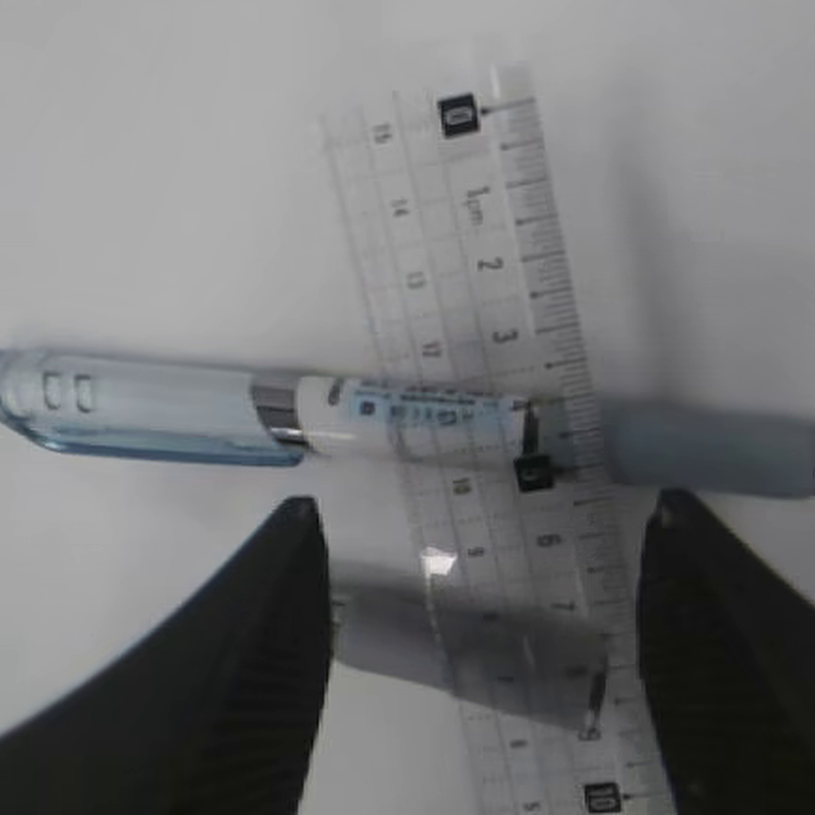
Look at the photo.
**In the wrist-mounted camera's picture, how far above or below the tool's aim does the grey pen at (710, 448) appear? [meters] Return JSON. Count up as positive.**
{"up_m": 0.005}

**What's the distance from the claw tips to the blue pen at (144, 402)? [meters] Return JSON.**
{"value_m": 0.054}

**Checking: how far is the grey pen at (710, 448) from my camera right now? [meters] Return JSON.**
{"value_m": 0.127}

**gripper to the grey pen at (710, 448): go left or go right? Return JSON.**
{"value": "right"}

